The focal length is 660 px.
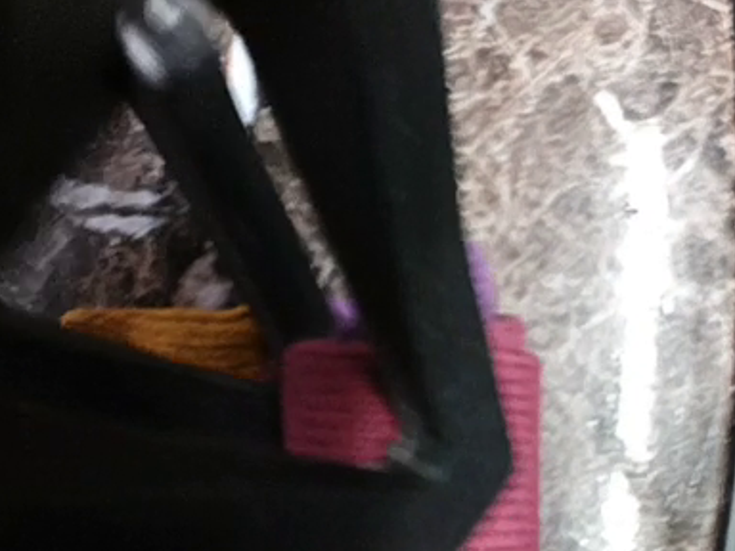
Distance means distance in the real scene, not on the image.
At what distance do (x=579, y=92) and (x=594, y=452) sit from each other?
0.066 meters

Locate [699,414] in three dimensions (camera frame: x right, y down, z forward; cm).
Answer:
(5.8, 2.4, 10.3)

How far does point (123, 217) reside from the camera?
4.85 inches

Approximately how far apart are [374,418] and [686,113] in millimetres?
88

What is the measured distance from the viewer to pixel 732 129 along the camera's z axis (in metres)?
0.113

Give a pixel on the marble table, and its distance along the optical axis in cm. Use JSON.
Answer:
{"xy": [601, 161], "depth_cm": 11.4}

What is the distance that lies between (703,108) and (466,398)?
87mm

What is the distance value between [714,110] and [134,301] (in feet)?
0.385

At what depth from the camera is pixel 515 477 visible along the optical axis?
7.9cm

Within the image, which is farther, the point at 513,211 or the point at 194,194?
the point at 513,211

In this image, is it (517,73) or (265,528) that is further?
(517,73)

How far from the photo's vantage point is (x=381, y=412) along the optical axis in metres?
0.069

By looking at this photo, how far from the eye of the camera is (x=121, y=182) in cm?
12.5

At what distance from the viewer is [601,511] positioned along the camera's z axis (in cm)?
10.2

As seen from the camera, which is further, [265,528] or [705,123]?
[705,123]

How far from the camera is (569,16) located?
0.397 feet

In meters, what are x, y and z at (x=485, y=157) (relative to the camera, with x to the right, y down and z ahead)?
(0.021, -0.021, 0.117)

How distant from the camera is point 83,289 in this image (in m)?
0.121
